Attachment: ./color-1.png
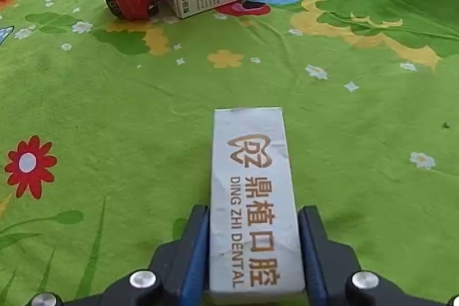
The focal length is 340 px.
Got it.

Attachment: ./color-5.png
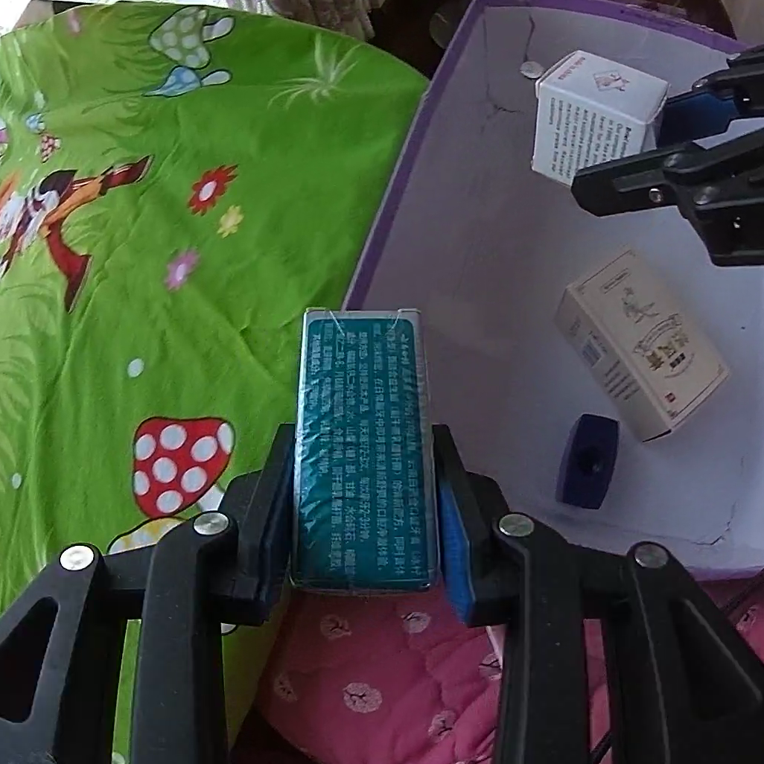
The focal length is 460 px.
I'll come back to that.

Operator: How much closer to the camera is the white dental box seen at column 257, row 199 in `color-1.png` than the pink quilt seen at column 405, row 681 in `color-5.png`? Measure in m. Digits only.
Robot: 0.053
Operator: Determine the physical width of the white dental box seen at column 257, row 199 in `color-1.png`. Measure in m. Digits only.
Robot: 0.029
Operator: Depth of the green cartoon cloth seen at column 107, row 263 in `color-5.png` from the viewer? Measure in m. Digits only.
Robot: 0.251
